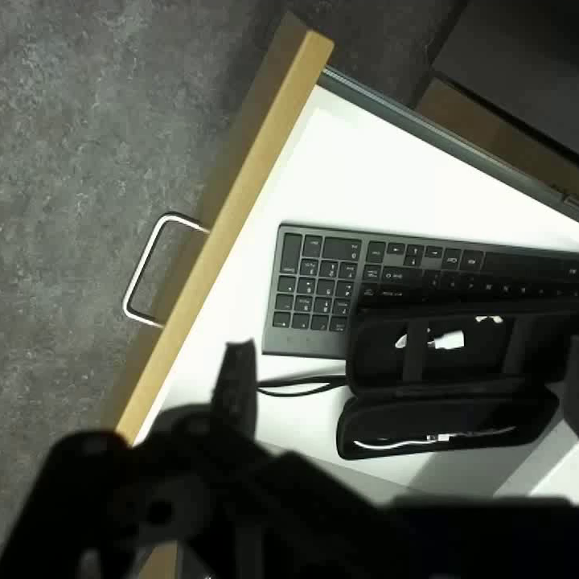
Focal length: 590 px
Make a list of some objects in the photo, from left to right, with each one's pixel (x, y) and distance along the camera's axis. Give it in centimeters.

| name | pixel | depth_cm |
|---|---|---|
| open wooden drawer | [297, 56] | 35.3 |
| black cable | [330, 382] | 61.8 |

